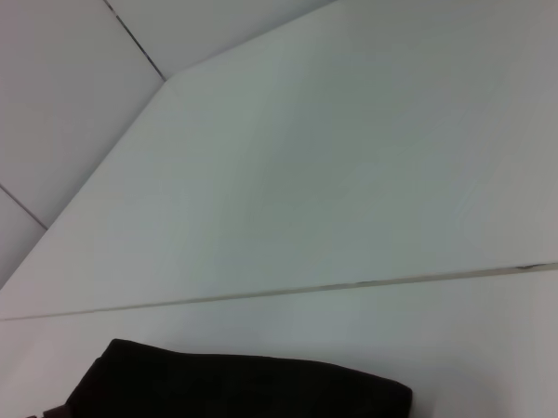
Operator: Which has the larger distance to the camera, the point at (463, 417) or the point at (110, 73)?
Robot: The point at (110, 73)
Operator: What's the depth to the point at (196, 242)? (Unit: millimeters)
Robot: 588 mm
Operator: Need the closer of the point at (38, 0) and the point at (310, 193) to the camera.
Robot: The point at (310, 193)
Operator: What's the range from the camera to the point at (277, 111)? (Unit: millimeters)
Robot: 716 mm
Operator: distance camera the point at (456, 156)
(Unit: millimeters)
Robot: 461 mm
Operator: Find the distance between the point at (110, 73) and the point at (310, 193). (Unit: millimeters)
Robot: 617 mm
